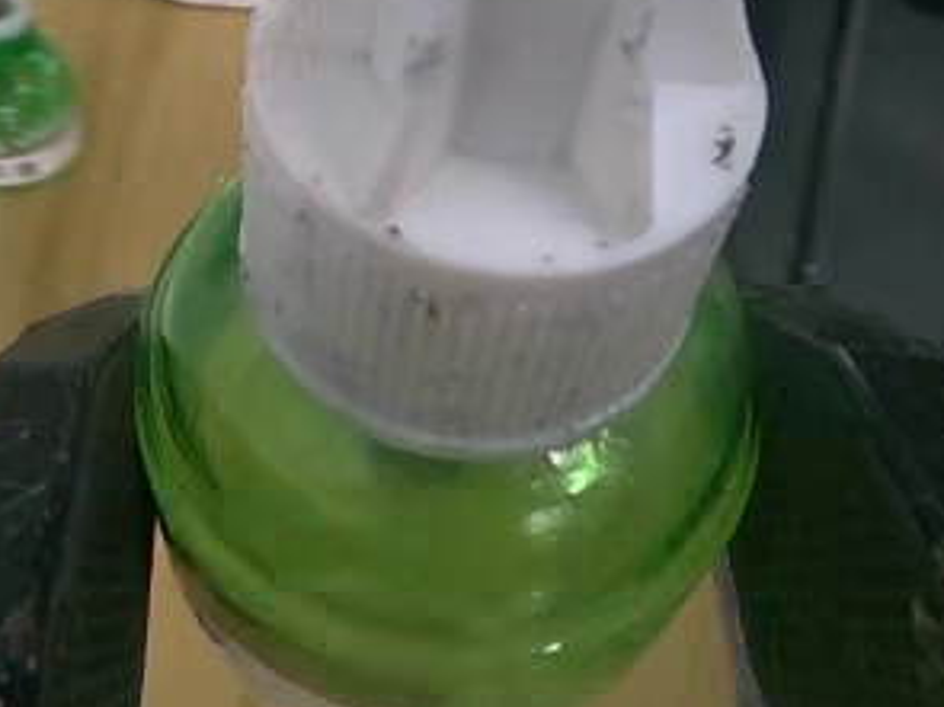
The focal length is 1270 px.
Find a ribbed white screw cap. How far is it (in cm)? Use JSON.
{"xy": [507, 97], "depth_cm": 5.9}
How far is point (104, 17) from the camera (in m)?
0.44
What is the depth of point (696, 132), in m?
0.06
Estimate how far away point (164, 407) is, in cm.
7.8
